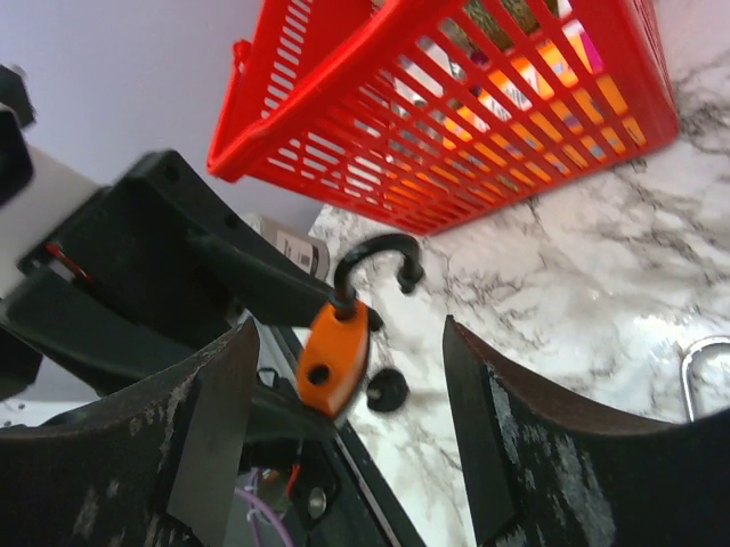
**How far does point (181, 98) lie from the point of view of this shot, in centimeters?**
Estimated at 58.0 cm.

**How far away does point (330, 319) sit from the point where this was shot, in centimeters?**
The depth is 17.2 cm.

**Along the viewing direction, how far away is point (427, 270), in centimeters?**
Roughly 48.5 cm.

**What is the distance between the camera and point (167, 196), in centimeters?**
Its depth is about 18.5 cm.

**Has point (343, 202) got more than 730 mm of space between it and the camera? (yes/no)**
no

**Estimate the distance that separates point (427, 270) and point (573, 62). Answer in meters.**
They're about 0.264 m apart.

